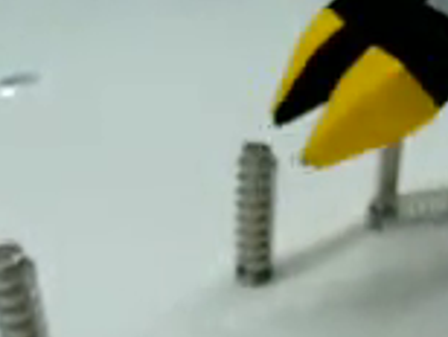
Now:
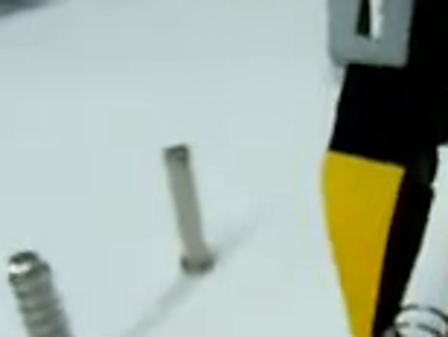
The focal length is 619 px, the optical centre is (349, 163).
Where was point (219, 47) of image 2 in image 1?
hidden
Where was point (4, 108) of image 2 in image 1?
[208, 54]
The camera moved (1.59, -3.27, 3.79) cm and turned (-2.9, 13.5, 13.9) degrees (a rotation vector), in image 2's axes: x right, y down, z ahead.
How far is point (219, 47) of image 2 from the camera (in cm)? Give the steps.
Match in image 1: hidden, so can't triangulate
Depth by eye ≈ 59.5 cm
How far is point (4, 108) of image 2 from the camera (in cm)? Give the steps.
Match in image 1: (208, 54)
Lens distortion: too large to triangulate
Depth by eye ≈ 47.9 cm
